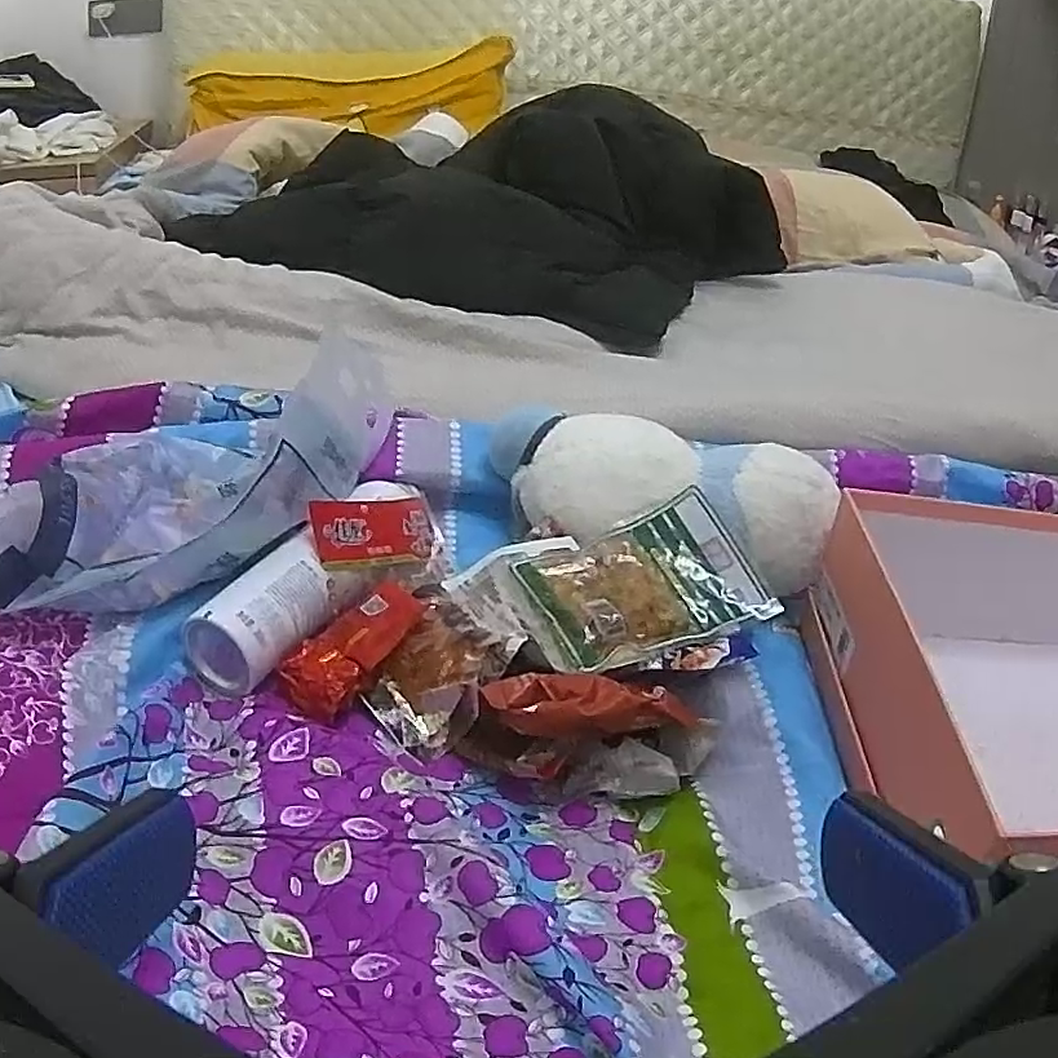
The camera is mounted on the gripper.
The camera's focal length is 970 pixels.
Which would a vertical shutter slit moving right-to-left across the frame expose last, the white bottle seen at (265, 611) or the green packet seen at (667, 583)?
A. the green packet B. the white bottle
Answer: B.
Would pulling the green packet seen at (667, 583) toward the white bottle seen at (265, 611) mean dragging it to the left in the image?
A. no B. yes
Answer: B.
